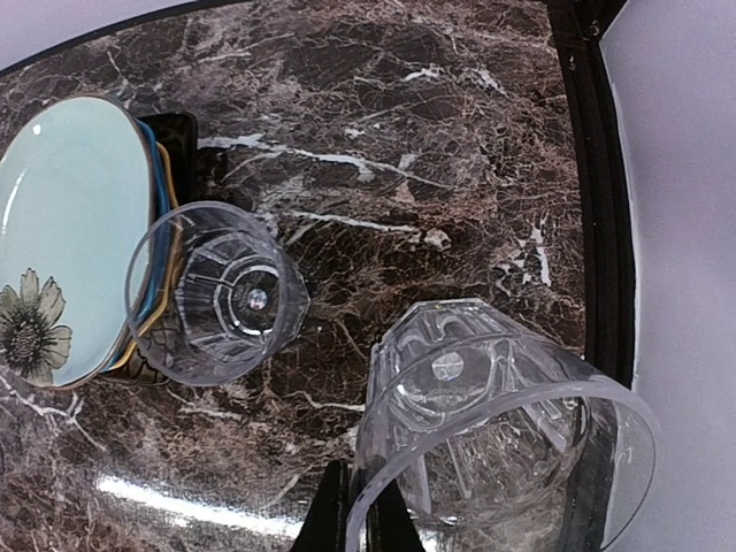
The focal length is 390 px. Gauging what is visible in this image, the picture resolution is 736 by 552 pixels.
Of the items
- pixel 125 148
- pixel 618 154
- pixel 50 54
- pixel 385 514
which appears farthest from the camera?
pixel 50 54

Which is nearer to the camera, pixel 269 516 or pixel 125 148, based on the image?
pixel 125 148

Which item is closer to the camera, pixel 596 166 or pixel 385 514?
pixel 385 514

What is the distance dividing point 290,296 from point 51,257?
173 millimetres

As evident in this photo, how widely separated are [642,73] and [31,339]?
1.672 feet

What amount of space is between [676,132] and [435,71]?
188 mm

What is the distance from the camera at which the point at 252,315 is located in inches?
9.91

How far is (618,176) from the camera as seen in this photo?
0.26m

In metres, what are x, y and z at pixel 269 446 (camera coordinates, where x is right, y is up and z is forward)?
(-0.059, -0.114, 0.243)

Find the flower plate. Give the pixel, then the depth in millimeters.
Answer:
[58, 242], 213 millimeters

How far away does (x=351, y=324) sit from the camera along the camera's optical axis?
0.25m

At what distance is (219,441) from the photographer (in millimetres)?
246

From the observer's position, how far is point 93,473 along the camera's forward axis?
25.3 cm

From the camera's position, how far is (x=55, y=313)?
210 mm

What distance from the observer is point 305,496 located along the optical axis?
0.24m

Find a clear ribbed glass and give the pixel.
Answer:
[495,426]

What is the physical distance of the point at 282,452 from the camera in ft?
0.79

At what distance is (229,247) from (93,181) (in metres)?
0.10

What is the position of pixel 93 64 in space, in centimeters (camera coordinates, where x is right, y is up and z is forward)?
(-26.3, 21.1, 29.3)
